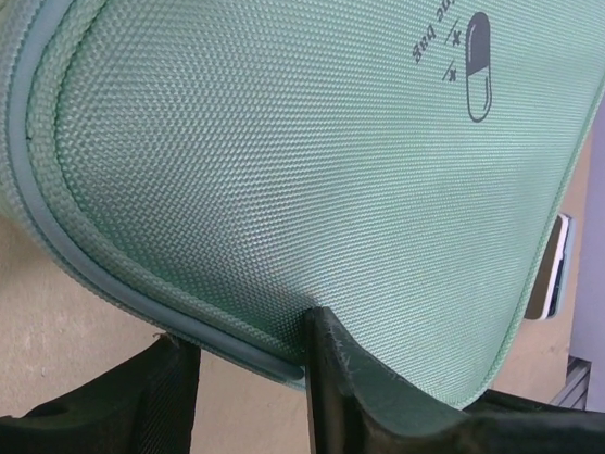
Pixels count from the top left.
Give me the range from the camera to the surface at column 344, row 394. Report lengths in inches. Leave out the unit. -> 3.2
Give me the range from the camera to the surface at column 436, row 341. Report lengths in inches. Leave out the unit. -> 7.4
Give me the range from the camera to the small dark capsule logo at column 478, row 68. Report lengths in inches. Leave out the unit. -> 6.9
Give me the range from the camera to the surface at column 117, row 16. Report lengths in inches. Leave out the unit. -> 4.0
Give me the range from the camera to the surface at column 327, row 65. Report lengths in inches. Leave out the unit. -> 5.3
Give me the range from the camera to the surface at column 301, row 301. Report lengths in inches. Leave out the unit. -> 5.6
